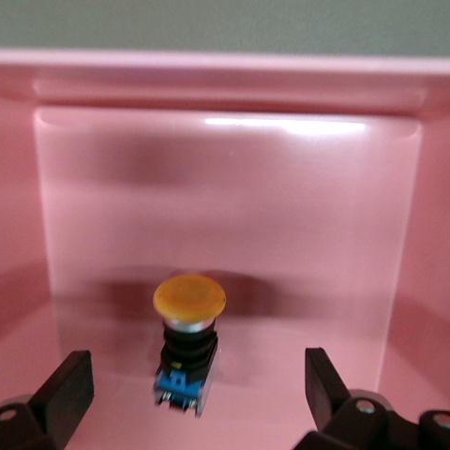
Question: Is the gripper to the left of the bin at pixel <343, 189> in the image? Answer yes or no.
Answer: yes

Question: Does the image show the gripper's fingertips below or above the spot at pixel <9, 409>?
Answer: Above.

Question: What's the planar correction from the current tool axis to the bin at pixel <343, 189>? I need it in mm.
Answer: 82 mm right; 75 mm up.

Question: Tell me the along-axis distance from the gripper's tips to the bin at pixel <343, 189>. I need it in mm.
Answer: 57 mm forward.

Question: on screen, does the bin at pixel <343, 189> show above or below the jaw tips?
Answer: Above.

